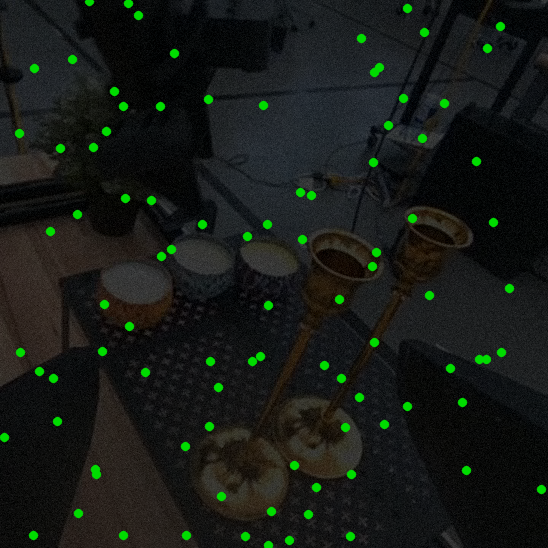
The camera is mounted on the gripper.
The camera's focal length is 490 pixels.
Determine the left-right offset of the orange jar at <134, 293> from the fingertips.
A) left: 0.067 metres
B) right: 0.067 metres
A) left: 0.067 metres
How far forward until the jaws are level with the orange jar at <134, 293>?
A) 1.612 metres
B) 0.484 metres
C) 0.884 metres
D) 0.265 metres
D) 0.265 metres
